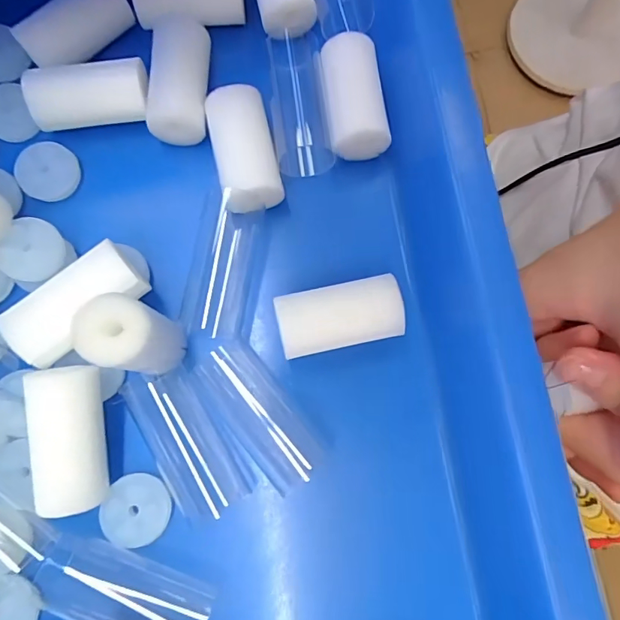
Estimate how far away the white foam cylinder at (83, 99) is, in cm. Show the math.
Edges: (24, 100), (147, 86)
Real span ≈ 4.5 cm
Apparent span = sqrt((147 - 24)^2 + (100 - 86)^2) = 124 px
Focal length ≈ 460 px
Depth = focal length * real span / apparent span = 460 * 4.5 / 124 = 16.7 cm
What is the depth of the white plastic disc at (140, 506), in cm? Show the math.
Edges: (135, 473), (135, 548)
Real span ≈ 2.4 cm
Apparent span = 548 - 473 = 75 px
Depth = focal length * real span / apparent span = 460 * 2.4 / 75 = 14.7 cm
